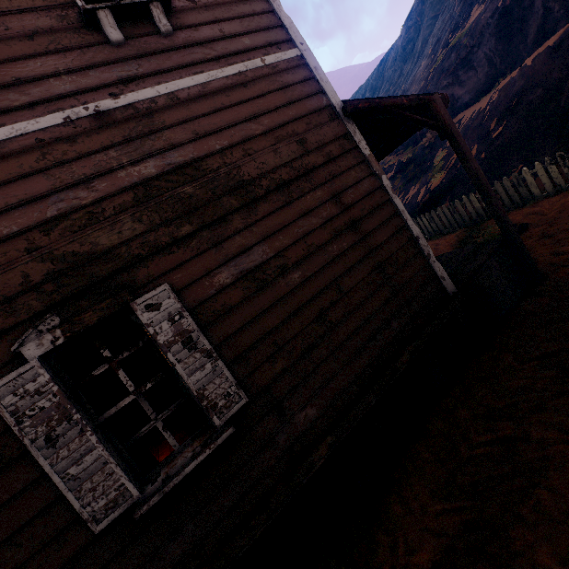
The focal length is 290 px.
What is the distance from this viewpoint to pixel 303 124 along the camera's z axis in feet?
12.5

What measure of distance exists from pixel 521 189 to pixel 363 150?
23.1 feet

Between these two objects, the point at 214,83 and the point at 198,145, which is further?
the point at 214,83

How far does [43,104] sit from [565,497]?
215 inches

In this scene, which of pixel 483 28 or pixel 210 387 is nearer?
pixel 210 387

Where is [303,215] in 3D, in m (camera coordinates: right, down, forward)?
(0.23, -0.82, 3.56)

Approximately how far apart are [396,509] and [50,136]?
4.85m

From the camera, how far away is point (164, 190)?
2.95m

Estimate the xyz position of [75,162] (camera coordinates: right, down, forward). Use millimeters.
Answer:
(-1902, -1109, 2673)

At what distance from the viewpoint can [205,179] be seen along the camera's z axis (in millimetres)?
3128

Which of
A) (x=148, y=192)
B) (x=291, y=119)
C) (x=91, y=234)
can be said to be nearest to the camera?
(x=91, y=234)

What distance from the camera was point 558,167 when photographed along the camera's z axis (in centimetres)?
895

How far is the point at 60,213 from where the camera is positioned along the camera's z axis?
8.32 feet

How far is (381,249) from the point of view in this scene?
13.0 ft

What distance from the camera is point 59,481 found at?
7.14ft

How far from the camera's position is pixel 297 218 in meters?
3.52

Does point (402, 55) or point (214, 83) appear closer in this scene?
point (214, 83)

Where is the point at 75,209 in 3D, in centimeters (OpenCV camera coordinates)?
(-185, -66, 259)

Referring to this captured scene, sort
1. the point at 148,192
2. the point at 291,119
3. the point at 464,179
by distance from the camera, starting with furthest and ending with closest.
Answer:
the point at 464,179 → the point at 291,119 → the point at 148,192

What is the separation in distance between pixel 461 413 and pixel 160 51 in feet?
17.6

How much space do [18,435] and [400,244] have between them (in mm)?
4406

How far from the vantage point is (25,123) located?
2550 mm

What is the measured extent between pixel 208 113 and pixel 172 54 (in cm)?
74
